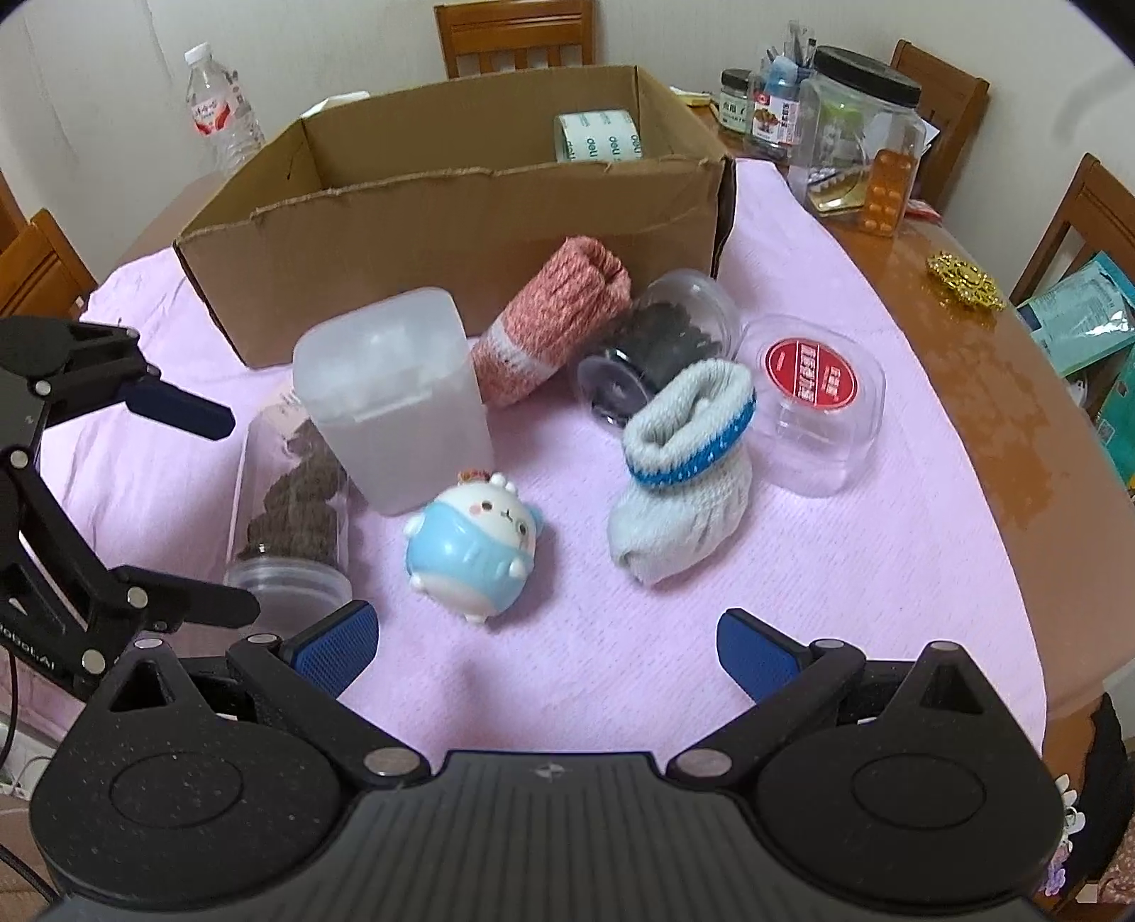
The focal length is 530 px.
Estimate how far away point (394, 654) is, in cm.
19.7
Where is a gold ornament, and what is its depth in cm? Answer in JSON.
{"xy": [967, 283], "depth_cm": 29.9}
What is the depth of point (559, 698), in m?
0.185
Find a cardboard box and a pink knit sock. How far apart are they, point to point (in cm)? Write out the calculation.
Cardboard box: at (372, 200), depth ~ 20.9 cm
Pink knit sock: at (581, 286), depth ~ 20.3 cm
Gap across the image ~ 10.8 cm
Depth gap = 20.9 - 20.3 = 0.6 cm
Distance = sqrt(gap across the image**2 + depth gap**2) = sqrt(10.8**2 + 0.6**2) = 10.8 cm
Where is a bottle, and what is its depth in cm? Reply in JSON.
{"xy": [218, 107], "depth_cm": 39.5}
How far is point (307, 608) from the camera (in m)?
0.176
